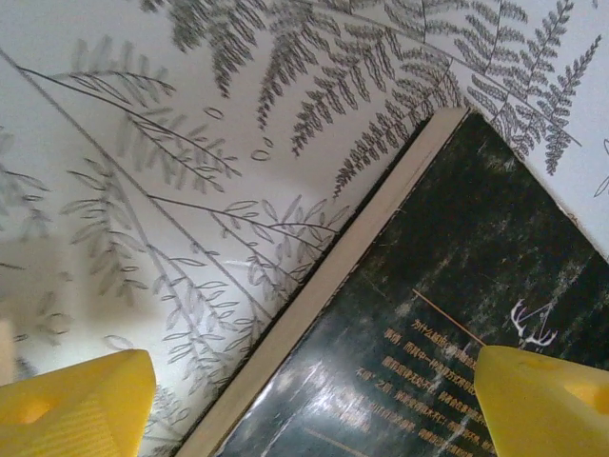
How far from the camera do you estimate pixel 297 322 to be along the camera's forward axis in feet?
0.36

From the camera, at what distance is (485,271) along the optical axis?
11.7 centimetres

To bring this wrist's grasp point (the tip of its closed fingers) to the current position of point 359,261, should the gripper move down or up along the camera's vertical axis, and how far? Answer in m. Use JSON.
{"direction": "up", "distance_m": 0.025}

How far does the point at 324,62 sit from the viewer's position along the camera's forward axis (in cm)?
10.5

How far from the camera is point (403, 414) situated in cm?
12.1

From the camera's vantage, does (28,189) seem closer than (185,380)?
Yes

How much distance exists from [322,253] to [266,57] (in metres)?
0.06

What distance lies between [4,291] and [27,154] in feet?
0.12

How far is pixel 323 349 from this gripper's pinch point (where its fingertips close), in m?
0.01

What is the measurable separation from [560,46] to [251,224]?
121mm

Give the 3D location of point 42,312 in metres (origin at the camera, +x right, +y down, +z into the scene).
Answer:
(-0.072, 0.023, 0.100)

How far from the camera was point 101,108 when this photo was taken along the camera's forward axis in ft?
0.30

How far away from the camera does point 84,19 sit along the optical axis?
0.286 feet

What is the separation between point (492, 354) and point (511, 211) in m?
0.05

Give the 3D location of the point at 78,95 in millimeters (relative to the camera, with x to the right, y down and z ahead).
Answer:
(-56, -33, 90)

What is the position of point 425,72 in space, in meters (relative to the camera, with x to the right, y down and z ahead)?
(0.037, -0.048, 0.114)

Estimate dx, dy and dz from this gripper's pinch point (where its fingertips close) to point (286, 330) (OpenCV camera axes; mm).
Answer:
(-8, -4, 18)

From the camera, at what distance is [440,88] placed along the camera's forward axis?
117 millimetres

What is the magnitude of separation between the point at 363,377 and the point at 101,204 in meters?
0.09

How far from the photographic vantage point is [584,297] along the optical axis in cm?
13.5

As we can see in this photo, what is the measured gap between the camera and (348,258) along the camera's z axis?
108 mm

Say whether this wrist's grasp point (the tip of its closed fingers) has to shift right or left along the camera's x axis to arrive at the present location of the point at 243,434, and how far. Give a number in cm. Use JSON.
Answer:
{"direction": "left", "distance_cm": 2.0}

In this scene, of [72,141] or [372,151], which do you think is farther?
[372,151]

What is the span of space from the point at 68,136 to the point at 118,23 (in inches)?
1.19

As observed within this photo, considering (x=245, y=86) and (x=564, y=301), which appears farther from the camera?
(x=564, y=301)
